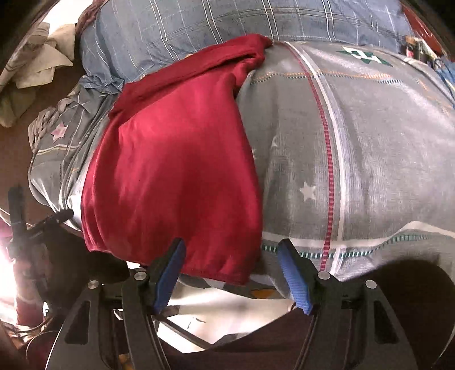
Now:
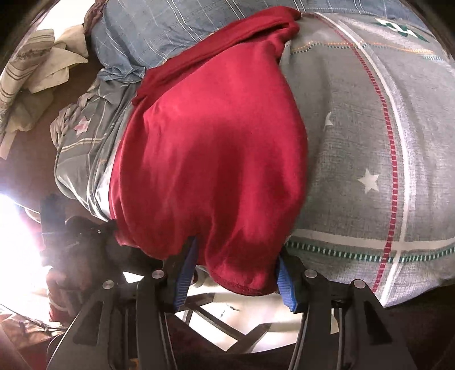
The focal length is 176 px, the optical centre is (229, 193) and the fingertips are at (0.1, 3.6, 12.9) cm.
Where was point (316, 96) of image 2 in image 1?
[266, 122]
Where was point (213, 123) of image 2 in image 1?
[178, 144]
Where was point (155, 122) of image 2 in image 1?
[129, 138]
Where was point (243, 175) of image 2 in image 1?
[204, 190]
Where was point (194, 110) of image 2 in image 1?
[165, 131]
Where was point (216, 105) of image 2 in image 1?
[181, 129]
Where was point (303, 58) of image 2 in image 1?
[261, 88]
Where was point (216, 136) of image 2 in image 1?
[179, 155]
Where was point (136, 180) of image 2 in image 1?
[109, 190]
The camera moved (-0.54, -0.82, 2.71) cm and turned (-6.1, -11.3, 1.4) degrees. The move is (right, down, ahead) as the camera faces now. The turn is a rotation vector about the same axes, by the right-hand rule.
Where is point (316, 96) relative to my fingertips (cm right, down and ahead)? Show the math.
Same point in image 1: (266, 122)
Lens distortion: too large to triangulate
Depth ~ 11.0 cm
Right of the camera ~ 6.8 cm
Down from the camera ~ -7.6 cm
Offset = (right, down, depth) - fingertips = (6.8, -7.6, 11.0) - (0.1, 3.6, 12.9) = (6.7, -11.2, -1.9) cm
Between the fingers? no
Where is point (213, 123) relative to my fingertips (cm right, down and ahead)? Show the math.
Same point in image 1: (178, 144)
Lens distortion: small
Corrected for the turn = (178, 144) rotated by (6.1, 11.3, -1.4) degrees = (212, 126)
Shift in y = 126 - 123 = 3 px, too small to triangulate
Depth ~ 13.9 cm
Right of the camera ~ -1.4 cm
Down from the camera ~ -5.9 cm
Offset = (right, down, depth) - fingertips = (-1.4, -5.9, 13.9) - (0.1, 3.6, 12.9) = (-1.5, -9.5, 1.0) cm
Between the fingers? no
